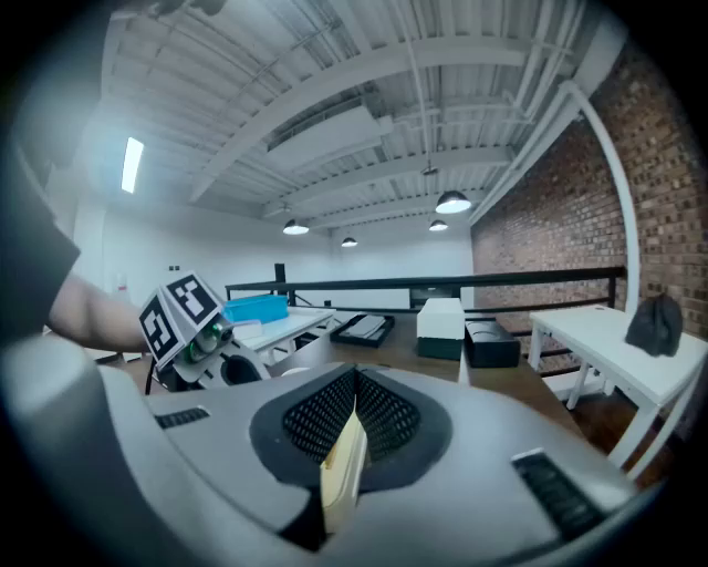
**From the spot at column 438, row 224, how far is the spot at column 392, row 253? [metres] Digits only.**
1.620

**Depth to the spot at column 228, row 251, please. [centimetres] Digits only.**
311.9

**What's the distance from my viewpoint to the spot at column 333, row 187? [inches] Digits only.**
121.1

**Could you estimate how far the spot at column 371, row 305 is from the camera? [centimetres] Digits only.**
488.6

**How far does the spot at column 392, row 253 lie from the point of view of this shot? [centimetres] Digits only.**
511.7

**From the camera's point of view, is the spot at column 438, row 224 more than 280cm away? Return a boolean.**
True

